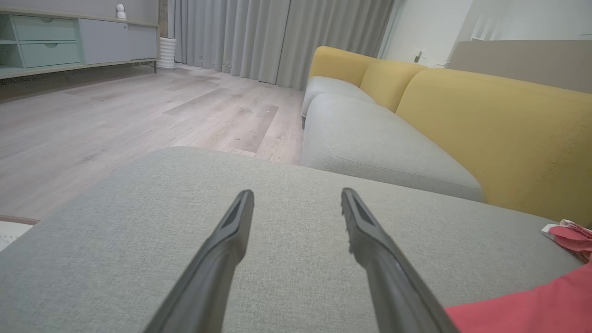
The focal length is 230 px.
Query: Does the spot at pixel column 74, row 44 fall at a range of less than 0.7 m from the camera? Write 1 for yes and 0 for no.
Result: 0
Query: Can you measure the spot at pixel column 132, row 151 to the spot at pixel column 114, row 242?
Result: I get 1.05 m.
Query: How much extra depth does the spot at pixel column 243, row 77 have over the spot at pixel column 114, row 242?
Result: Estimated 3.46 m.
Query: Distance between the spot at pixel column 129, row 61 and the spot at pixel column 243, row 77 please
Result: Approximately 1.79 m.
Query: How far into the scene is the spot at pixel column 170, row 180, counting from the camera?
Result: It's 0.35 m away.
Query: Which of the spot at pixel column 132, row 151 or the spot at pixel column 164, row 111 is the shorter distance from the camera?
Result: Going with the spot at pixel column 132, row 151.
